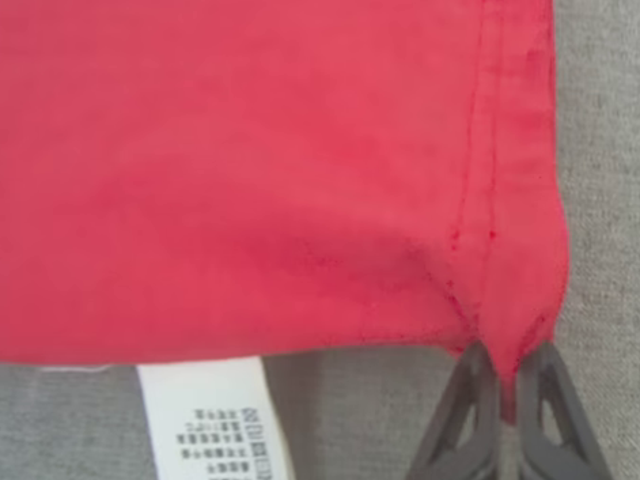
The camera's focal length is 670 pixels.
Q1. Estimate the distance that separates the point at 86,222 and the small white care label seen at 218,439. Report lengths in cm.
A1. Approximately 6.3 centimeters

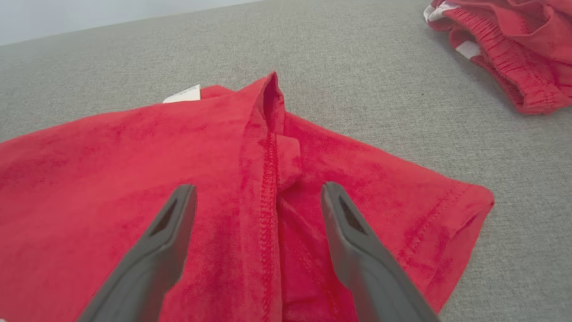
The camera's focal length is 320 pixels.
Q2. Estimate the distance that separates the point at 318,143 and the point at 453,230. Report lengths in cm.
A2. Approximately 9.0 centimeters

